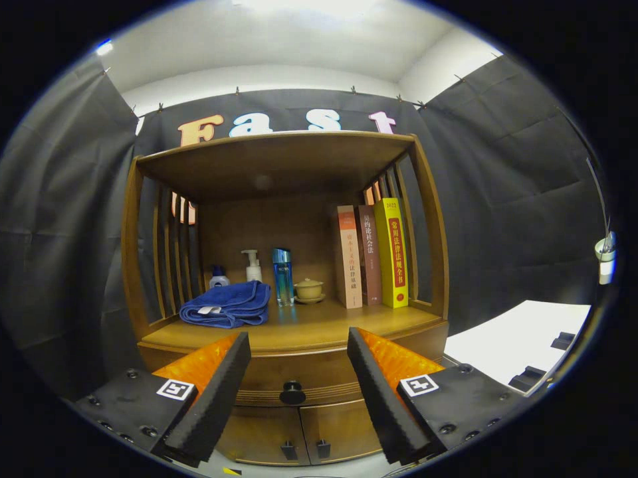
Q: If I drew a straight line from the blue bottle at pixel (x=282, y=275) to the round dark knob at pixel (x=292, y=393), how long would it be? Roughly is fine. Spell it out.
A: thirty-nine centimetres
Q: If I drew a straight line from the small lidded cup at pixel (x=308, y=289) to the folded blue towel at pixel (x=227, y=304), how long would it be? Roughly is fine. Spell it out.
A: twenty-four centimetres
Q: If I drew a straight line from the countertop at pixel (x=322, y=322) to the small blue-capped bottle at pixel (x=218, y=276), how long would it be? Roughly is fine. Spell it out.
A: thirty-six centimetres
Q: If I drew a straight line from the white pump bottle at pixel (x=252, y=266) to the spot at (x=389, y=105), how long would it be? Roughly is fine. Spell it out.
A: one hundred forty-three centimetres
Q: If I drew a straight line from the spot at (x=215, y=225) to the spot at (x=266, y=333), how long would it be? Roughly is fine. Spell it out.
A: forty-six centimetres
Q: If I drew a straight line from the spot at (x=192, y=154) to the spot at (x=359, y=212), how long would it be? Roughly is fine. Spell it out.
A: forty centimetres
